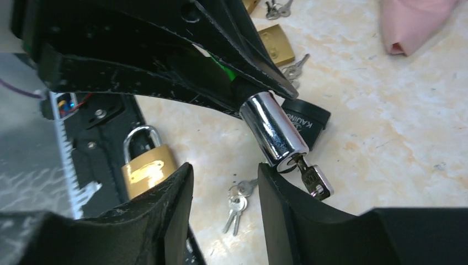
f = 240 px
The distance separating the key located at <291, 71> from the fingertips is 22.3 centimeters.
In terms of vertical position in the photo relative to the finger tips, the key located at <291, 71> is further up.
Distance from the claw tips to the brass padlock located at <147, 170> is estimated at 18.3 centimeters.
